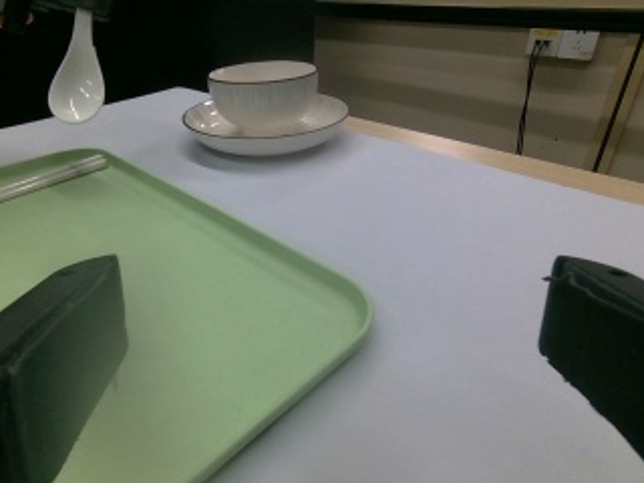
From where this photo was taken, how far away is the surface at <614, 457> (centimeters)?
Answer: 17.8 centimeters
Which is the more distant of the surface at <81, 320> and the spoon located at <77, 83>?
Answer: the spoon located at <77, 83>
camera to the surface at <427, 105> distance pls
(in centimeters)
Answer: 164.5 centimeters
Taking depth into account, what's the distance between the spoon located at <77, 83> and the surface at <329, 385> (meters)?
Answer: 0.311 meters
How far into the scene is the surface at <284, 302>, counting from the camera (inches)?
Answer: 9.7 inches
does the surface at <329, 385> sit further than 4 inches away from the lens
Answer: yes
